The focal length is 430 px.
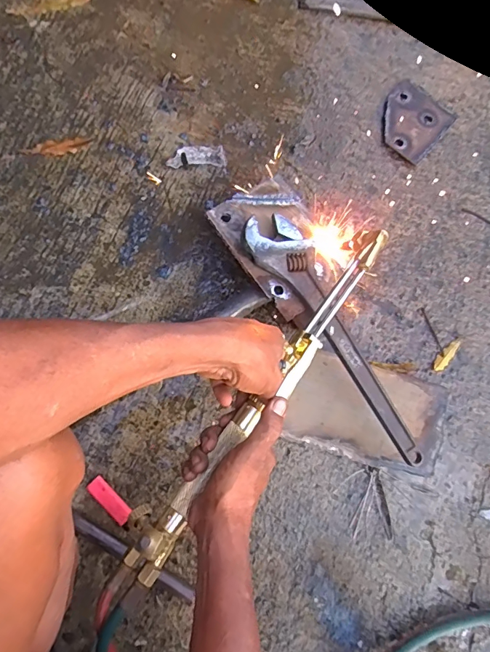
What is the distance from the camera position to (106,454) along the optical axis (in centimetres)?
56.9

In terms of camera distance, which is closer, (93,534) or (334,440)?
(93,534)

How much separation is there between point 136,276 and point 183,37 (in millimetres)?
420

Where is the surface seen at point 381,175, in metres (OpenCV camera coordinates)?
(0.218, -0.241, 0.689)

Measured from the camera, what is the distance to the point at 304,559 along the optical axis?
556 mm

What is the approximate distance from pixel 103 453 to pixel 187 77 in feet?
1.950

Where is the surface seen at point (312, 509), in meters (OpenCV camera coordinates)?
(0.089, 0.244, 0.573)

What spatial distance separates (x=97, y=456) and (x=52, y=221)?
34.6cm

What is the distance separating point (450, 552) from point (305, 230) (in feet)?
1.539

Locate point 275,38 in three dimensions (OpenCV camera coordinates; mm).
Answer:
(52, -487, 729)

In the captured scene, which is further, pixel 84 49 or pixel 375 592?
pixel 84 49

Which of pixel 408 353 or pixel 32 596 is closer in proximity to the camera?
pixel 32 596

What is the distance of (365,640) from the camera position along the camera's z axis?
0.538 m

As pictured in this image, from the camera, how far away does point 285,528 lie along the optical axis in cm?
56.4

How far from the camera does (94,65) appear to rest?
2.281 feet

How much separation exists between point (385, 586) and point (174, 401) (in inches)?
14.30

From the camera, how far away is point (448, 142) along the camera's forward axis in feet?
2.296

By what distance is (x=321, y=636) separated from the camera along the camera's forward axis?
53.6cm

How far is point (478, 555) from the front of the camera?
1.863 feet

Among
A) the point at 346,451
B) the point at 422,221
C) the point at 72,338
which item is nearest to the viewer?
the point at 72,338

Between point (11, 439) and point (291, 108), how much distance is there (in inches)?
26.02

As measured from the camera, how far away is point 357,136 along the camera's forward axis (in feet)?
2.298

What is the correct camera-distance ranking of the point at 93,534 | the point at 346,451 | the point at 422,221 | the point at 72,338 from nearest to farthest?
1. the point at 72,338
2. the point at 93,534
3. the point at 346,451
4. the point at 422,221
